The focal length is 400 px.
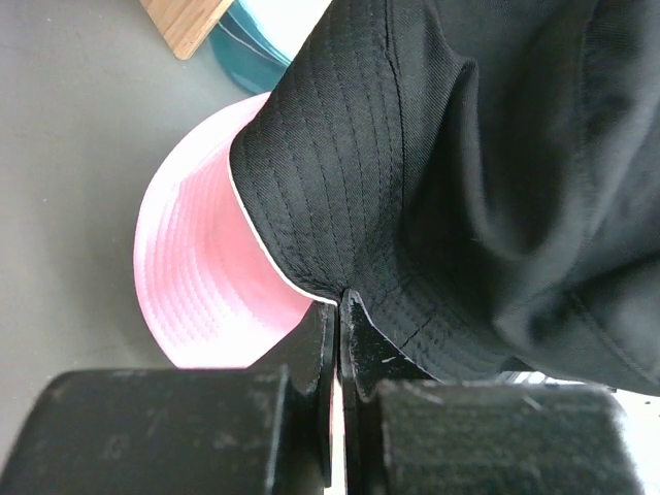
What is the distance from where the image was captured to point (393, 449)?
0.031 meters

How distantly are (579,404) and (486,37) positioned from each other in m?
0.138

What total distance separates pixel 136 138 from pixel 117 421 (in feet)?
1.122

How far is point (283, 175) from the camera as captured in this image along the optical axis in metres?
0.134

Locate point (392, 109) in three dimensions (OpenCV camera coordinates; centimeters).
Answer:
(1.9, -4.7, 13.7)

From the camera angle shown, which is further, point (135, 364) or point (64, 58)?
point (64, 58)

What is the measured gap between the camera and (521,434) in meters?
0.031

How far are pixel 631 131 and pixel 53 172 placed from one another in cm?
31.8

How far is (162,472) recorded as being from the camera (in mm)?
30

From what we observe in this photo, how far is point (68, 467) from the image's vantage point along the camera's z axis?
30mm

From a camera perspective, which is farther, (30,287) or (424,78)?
(30,287)

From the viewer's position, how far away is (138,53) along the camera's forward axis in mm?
357

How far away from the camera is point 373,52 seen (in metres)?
0.133

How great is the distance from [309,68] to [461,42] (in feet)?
0.174

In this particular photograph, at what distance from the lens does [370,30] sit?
0.132 metres

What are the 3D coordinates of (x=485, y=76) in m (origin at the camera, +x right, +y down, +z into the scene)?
(0.053, -0.060, 0.141)

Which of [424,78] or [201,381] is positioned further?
[424,78]
